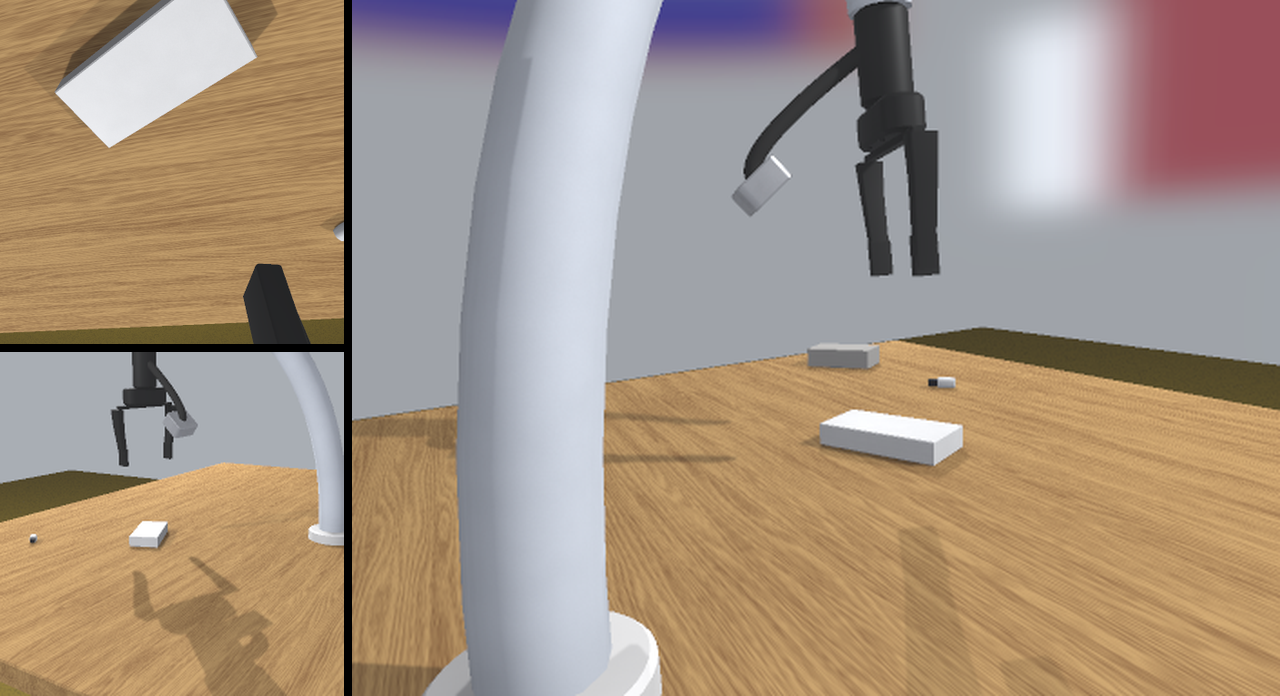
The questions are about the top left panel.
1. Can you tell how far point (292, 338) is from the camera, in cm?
9.6 cm.
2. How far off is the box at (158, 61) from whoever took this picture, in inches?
8.0 in.
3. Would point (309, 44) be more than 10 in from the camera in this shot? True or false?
False.
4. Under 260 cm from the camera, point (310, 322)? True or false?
True.
